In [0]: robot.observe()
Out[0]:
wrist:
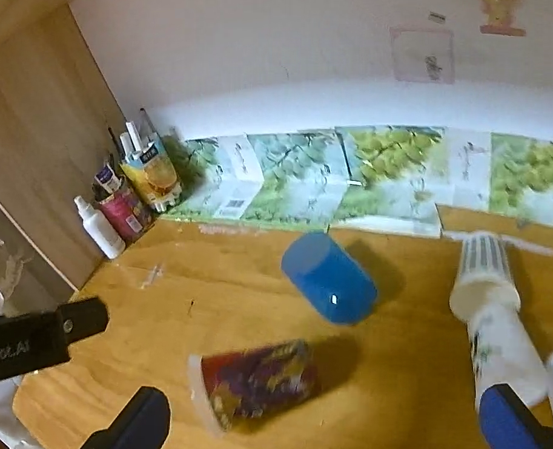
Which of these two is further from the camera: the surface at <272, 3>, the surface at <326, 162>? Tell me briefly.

The surface at <326, 162>.

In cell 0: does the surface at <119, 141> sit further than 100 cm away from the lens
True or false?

False

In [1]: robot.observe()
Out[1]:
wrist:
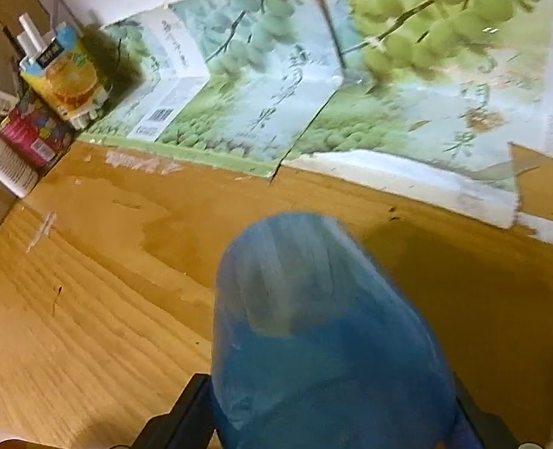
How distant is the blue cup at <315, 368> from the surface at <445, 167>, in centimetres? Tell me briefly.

My estimate is 16.6 cm.

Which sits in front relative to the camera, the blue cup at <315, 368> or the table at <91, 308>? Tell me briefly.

That would be the blue cup.

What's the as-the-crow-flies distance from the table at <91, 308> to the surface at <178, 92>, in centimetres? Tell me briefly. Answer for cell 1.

24.2 cm or so.

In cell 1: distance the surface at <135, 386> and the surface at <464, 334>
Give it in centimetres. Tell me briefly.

Close to 18.9 cm.

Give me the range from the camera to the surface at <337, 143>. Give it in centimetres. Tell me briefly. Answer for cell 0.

53.0 cm, roughly.

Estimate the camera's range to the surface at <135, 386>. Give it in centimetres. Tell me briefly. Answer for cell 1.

About 20.3 cm from the camera.

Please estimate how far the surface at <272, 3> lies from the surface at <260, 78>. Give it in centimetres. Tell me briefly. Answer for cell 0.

11.9 cm

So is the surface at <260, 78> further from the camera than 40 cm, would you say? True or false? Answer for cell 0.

True

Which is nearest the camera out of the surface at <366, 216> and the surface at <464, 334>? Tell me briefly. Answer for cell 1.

The surface at <464, 334>.

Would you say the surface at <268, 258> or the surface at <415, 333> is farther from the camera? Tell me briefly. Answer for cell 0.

I'd go with the surface at <268, 258>.

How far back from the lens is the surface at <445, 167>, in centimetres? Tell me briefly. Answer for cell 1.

Maybe 20.3 cm.

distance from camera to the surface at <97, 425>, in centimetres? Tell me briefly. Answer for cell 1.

Estimated at 19.8 cm.

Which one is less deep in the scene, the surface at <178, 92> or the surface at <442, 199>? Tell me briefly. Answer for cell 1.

The surface at <442, 199> is in front.

